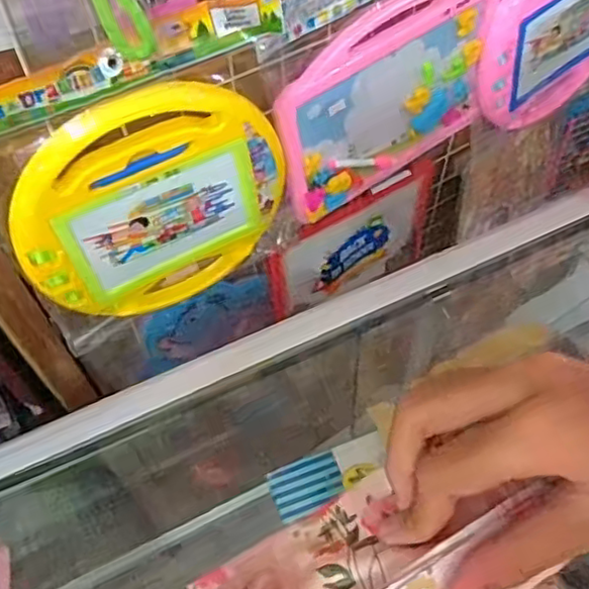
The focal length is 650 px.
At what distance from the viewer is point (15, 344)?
2.446 feet

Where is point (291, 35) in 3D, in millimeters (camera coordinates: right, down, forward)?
(-3, -244, 620)

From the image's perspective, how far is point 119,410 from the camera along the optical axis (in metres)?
1.049

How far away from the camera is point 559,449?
19.3 cm

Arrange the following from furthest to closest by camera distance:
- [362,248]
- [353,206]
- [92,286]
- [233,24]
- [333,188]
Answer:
1. [362,248]
2. [353,206]
3. [333,188]
4. [92,286]
5. [233,24]

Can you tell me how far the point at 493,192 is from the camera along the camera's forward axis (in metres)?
1.044

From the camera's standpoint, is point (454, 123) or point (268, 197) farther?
point (454, 123)

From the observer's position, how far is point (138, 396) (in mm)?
1035

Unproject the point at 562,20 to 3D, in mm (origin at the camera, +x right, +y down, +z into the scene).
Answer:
(340, -348, 826)

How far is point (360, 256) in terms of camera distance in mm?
986

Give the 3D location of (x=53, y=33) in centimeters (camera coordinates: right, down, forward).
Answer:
(-18.3, -19.8, 50.6)

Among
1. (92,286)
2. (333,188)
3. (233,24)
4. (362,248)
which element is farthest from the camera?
(362,248)

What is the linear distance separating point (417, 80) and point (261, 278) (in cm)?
32.3

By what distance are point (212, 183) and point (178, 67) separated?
13.1cm

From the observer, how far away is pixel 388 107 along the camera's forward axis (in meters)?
0.777

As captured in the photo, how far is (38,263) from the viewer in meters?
0.636

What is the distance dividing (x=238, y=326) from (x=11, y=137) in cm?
46.9

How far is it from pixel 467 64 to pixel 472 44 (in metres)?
0.024

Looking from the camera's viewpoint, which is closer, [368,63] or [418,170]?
[368,63]

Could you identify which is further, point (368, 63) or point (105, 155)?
point (368, 63)

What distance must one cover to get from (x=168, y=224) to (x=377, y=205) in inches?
13.88

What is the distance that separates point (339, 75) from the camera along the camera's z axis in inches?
27.38

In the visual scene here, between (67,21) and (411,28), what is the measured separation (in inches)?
14.78
